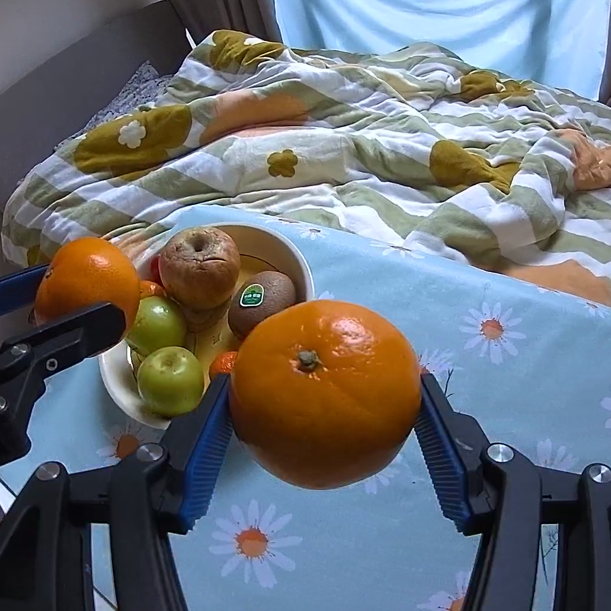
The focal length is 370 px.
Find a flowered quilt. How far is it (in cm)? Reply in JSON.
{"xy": [414, 148], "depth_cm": 65.0}
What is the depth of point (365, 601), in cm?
16.8
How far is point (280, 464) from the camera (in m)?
0.09
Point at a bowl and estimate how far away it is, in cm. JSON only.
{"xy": [266, 250], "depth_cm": 33.0}
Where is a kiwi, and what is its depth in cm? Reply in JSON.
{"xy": [266, 293], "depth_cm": 27.2}
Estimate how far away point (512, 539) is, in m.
0.05
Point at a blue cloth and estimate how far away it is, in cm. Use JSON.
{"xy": [503, 3], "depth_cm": 86.7}
